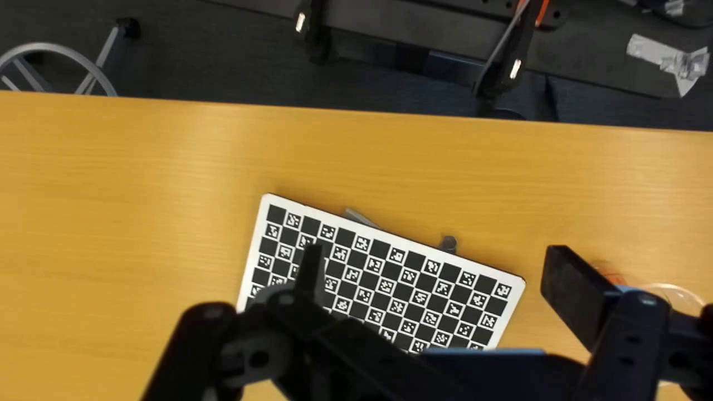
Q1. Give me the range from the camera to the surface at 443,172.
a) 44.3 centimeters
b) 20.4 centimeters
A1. a) 44.3 centimeters

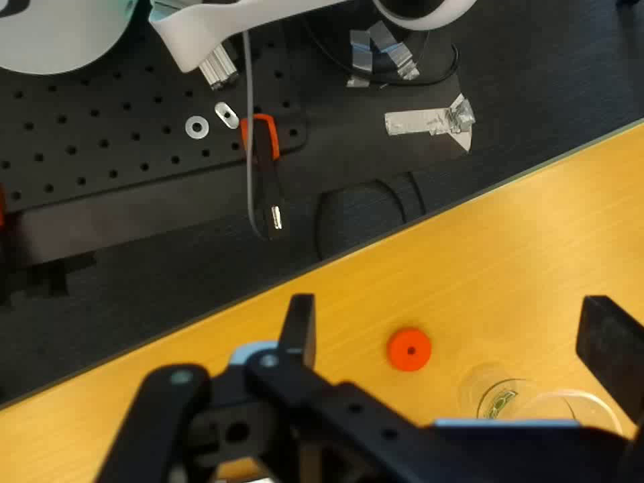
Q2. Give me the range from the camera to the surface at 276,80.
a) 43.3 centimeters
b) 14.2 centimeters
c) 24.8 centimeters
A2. a) 43.3 centimeters

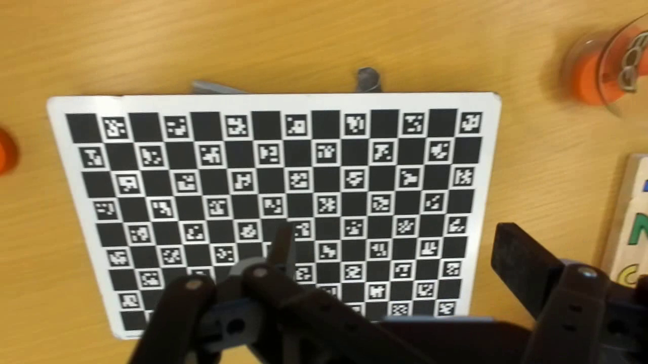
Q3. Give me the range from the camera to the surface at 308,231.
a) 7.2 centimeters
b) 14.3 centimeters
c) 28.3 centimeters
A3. c) 28.3 centimeters

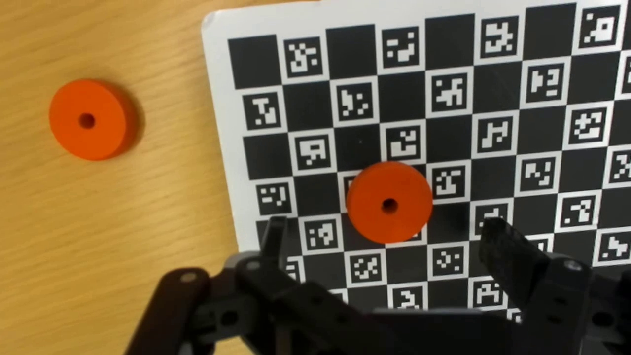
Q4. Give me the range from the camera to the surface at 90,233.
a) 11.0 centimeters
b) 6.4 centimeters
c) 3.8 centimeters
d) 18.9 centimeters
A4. d) 18.9 centimeters

